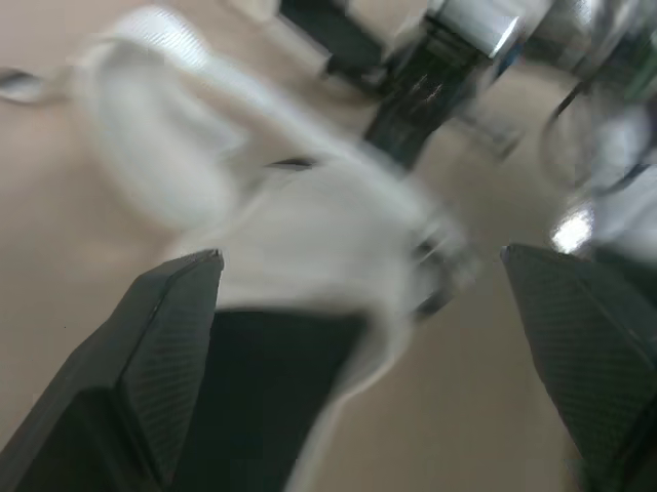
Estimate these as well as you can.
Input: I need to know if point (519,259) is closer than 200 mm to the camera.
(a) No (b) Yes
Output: b
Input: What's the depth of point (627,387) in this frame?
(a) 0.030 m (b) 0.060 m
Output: b
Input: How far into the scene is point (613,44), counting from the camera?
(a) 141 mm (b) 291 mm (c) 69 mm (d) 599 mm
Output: b
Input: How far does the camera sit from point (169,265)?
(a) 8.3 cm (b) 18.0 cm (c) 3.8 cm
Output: a
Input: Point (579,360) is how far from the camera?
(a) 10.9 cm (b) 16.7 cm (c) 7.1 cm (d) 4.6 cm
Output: c
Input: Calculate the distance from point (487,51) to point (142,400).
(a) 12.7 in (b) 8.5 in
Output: b
